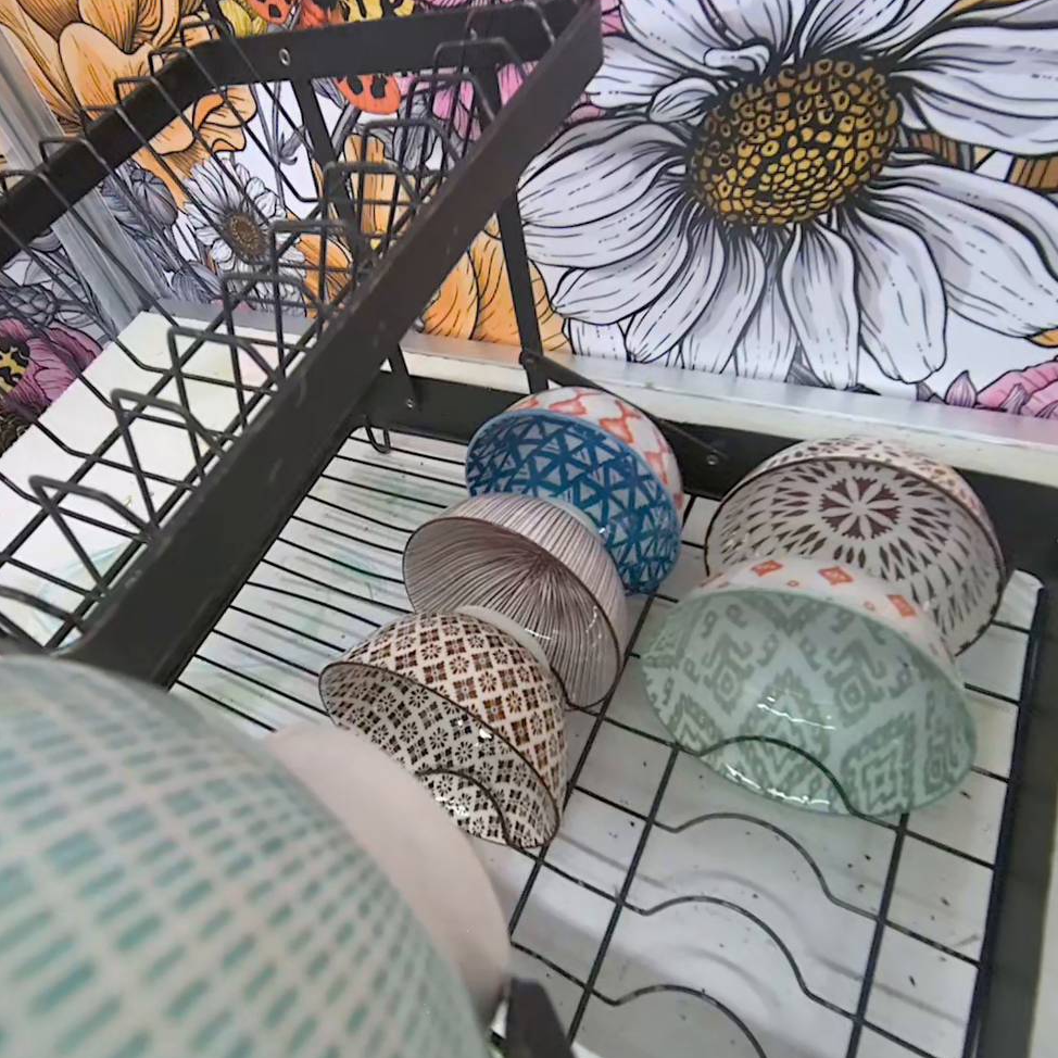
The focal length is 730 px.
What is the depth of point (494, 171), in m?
0.21
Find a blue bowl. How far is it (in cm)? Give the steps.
Pixel: (543, 453)
Opposite edges: (482, 426), (679, 551)
Span in the image = sqrt((679 - 482)**2 + (551 - 426)**2) = 233 px
Real span ~ 11.0 cm
Depth = focal length * real span / span in the image = 730 * 11.0 / 233 = 34.5 cm
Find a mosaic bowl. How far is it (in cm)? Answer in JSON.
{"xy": [796, 666], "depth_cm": 32.6}
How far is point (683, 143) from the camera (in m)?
0.41
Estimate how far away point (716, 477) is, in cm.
38.5
